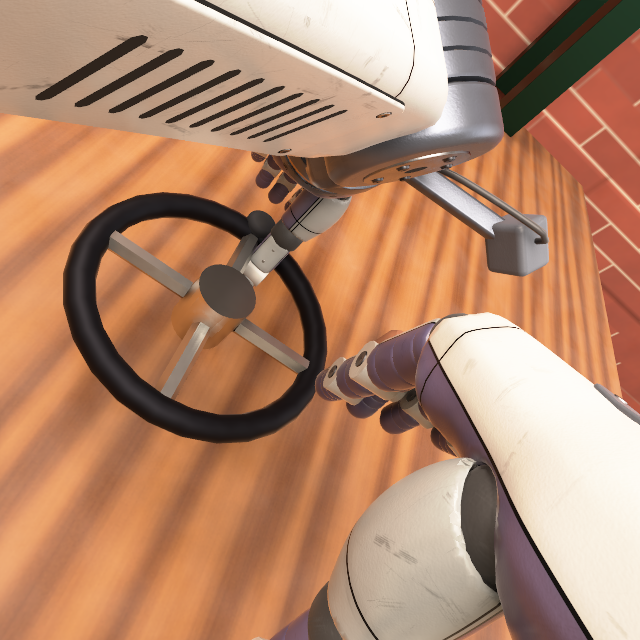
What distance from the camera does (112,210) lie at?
0.291 metres

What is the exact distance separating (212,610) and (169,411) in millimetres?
137

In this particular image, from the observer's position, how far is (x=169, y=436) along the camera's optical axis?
13.39 inches

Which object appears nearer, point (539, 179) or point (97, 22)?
point (97, 22)

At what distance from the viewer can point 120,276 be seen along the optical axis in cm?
37.5

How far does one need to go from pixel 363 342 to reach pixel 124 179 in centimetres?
25.6

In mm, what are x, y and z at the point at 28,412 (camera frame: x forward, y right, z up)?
(297, -168, -53)

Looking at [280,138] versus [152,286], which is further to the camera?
[152,286]

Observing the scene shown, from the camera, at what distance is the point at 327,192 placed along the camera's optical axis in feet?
0.893

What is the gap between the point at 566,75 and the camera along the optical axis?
98.1cm

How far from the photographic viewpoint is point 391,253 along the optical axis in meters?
0.604

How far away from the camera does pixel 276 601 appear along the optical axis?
1.083 feet

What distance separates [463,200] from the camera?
25.2 cm

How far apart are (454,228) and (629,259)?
3.270 ft

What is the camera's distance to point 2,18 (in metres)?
0.059

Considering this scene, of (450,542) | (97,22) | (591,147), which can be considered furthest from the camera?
(591,147)

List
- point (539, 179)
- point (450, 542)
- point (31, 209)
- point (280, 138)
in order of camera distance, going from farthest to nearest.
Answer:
point (539, 179) → point (31, 209) → point (280, 138) → point (450, 542)

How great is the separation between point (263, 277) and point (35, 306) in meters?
0.146

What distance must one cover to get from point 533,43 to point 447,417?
128.8 cm

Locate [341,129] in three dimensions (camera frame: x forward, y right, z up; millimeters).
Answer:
(141, 6, 52)

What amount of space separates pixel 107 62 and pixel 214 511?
308 mm

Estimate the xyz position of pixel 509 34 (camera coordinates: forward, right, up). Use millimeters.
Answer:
(1158, 426, 641)

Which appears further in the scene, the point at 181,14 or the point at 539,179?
the point at 539,179
